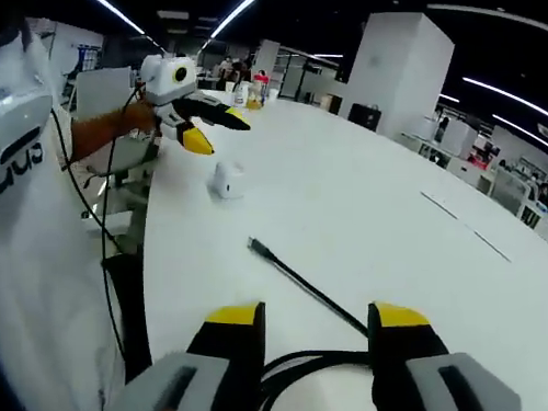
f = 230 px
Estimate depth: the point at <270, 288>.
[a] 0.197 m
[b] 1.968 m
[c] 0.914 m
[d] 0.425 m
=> a
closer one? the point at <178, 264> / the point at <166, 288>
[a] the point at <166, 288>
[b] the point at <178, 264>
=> a
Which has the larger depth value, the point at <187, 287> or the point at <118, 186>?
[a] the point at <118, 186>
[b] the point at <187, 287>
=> a
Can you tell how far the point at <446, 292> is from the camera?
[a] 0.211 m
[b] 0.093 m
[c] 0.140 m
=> a
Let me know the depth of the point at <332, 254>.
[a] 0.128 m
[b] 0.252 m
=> b
